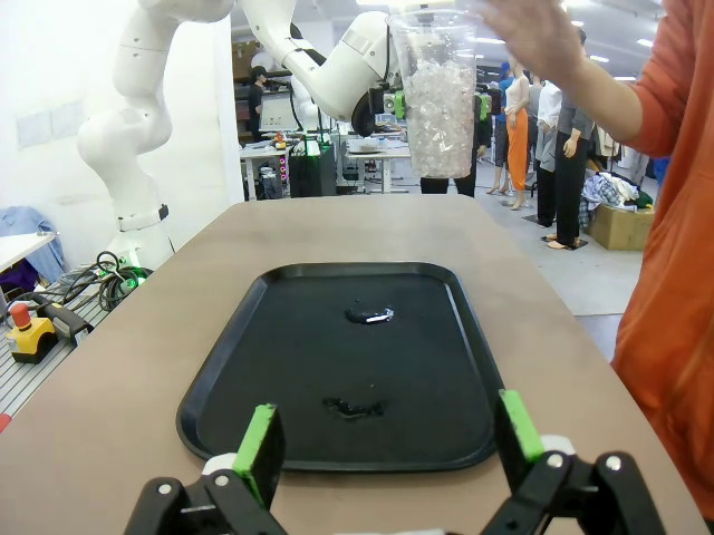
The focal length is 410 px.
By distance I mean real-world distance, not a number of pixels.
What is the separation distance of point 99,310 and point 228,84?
4.745 ft

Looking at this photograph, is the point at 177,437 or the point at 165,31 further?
the point at 165,31

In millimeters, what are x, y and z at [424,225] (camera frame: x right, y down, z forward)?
(131, -95, 694)

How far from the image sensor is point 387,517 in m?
0.212

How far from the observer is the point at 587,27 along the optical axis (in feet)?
12.709

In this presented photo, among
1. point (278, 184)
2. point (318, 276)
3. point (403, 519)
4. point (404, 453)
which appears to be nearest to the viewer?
point (403, 519)

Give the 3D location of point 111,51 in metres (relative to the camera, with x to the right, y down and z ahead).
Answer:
(-1.210, -1.164, 1.585)

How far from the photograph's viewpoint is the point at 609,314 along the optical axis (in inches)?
79.18

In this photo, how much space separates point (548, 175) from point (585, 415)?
11.166ft

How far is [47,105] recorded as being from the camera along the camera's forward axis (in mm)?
1674

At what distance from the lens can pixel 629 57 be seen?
418.9 cm

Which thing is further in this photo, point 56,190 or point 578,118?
point 578,118

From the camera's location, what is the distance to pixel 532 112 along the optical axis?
3.477 meters

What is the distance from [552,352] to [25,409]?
1.675 feet

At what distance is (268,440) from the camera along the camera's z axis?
12.1 cm

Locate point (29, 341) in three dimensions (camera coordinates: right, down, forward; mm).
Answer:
(-566, 109, 558)

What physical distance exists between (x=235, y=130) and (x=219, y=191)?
34.5 centimetres

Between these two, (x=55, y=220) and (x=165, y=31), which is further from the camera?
(x=55, y=220)

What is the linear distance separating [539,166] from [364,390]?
3.481 meters

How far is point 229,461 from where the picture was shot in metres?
0.104

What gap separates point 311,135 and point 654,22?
4.650 metres

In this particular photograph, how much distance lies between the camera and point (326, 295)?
1.555ft

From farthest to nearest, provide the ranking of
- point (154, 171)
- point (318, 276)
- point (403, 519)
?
point (154, 171), point (318, 276), point (403, 519)
